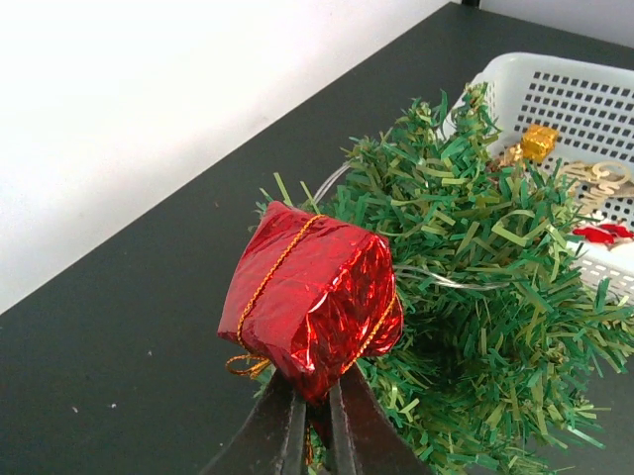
Is the surface at column 478, row 151 more than 50 mm from where the picture was taken? Write 1 for yes and 0 for no. 1
Give me the depth of the surface at column 95, row 392. Report lengths in mm. 397 mm
What depth would a depth sensor at the camera report for the surface at column 93, row 411? Report lengths in mm. 386 mm
Relative to the camera, is the surface at column 435, row 280 farther off than the surface at column 271, row 51? Write 1 for yes and 0 for no. 0
Straight-line distance, the surface at column 512, row 16 to the surface at column 271, row 51? Report lengths in mm. 538 mm
Quick one: depth of the surface at column 512, row 16? Report lengths in mm. 771 mm
How far into the scene is the surface at column 332, row 128, counting from the camera? Report lengths in mm. 593 mm
What's the 3D distance the surface at column 478, row 151 to the surface at column 332, row 128? Report lengths in mm. 502 mm
